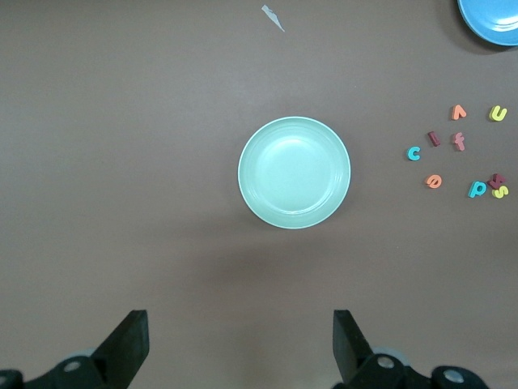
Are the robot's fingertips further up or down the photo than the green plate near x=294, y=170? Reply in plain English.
In the photo, the robot's fingertips appear further down.
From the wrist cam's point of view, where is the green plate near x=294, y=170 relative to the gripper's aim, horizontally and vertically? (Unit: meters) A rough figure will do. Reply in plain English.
To face the green plate near x=294, y=170 head-on, the hand should translate 0.07 m right and 0.08 m up.
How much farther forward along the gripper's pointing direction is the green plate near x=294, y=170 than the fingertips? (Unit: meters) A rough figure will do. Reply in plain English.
The green plate near x=294, y=170 lies ahead of the gripper tips, along the gripper axis, by 0.41 m.
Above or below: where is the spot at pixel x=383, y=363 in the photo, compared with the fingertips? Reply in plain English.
In the photo, the spot at pixel x=383, y=363 is below the fingertips.
